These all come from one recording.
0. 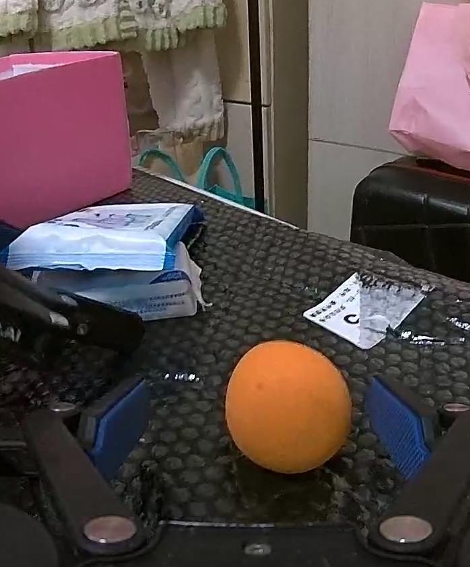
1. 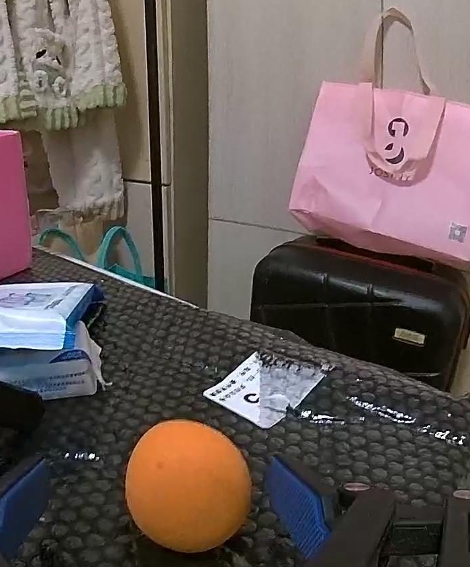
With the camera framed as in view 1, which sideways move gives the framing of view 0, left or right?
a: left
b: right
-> a
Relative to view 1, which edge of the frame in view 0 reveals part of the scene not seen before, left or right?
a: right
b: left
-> b
